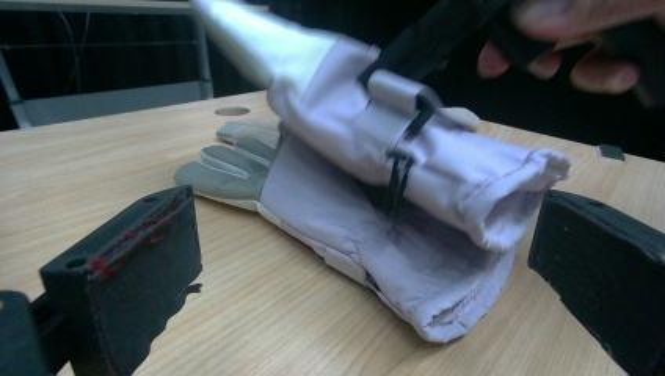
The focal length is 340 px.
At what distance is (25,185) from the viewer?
0.898 ft

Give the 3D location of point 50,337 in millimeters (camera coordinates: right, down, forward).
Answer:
(-43, 23, 52)

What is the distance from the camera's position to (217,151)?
1.027 feet

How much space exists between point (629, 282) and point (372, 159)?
0.114 metres

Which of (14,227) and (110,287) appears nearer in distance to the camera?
(110,287)

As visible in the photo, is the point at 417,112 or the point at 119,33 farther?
the point at 119,33

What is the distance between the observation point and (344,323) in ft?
0.541

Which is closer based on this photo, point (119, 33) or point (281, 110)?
point (281, 110)

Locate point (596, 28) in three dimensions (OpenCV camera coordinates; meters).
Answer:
(0.109, -0.066, 0.139)

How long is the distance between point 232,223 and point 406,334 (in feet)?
0.451

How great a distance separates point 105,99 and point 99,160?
122.6 centimetres

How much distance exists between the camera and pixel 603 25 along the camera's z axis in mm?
136

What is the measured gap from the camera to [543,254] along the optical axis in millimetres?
86

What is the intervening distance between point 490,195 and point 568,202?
0.181ft

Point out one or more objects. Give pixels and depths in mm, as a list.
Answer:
- held glove (424,148): 160 mm

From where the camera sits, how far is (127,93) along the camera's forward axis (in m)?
1.336

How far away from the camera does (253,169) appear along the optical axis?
0.918ft

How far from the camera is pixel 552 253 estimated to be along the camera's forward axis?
8.3 cm
